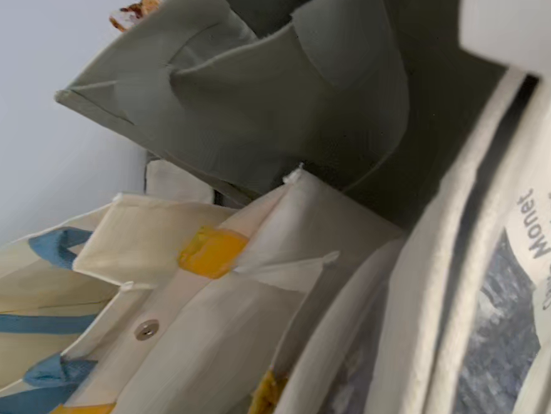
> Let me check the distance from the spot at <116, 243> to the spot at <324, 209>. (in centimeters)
15.1
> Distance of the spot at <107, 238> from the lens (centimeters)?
32.9
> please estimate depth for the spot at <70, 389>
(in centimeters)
33.5
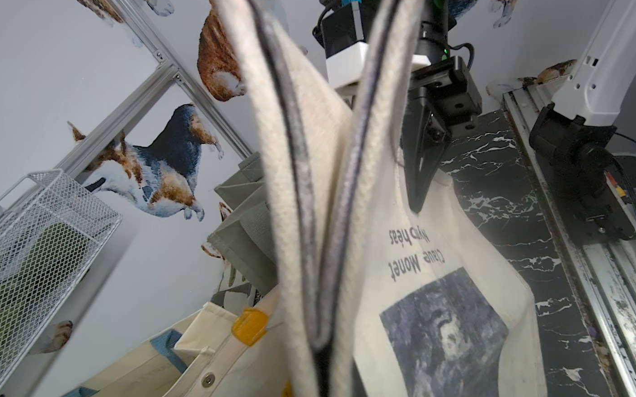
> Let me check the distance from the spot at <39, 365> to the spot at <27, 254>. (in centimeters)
20.2
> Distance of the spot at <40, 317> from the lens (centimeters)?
41.5
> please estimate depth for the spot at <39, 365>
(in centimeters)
50.1
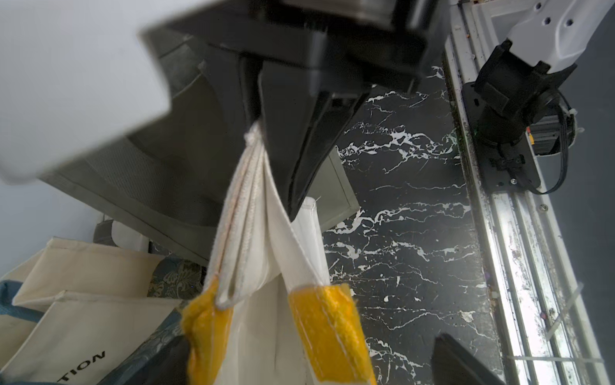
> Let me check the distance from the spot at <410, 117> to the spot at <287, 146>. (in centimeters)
44.3
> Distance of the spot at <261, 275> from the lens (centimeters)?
11.1
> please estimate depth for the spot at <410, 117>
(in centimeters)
48.3
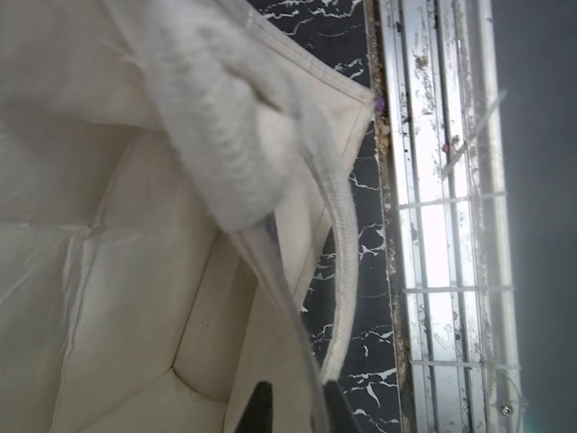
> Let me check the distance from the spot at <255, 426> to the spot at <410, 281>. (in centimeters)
25.1
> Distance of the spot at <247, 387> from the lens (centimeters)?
28.4
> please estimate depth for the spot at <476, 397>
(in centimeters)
28.1
